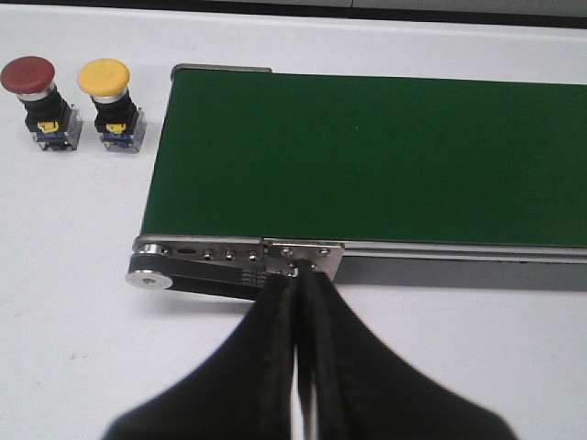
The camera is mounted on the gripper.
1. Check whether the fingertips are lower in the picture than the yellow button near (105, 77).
Yes.
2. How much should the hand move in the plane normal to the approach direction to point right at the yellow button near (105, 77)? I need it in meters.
Aligning the claw with the yellow button near (105, 77) in the gripper frame takes 0.140 meters left and 0.039 meters up.
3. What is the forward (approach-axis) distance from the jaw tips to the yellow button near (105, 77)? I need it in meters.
0.261 meters more.
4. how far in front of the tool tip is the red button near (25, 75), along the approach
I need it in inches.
Approximately 10.1 inches.
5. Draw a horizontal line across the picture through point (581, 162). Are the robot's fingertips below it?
Yes.
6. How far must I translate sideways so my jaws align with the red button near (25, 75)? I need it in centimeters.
19.7 centimeters left to line up with the red button near (25, 75).
